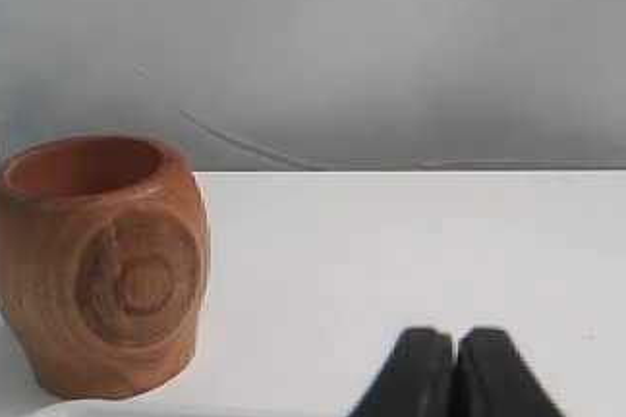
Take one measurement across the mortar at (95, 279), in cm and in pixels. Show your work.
Physical size ≈ 13.4 cm
Edge pixels: (95, 136), (95, 398)
Size in the image = 398 − 136 = 262 px
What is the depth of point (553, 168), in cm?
82.6
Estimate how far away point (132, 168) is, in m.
0.50
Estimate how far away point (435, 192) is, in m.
0.70
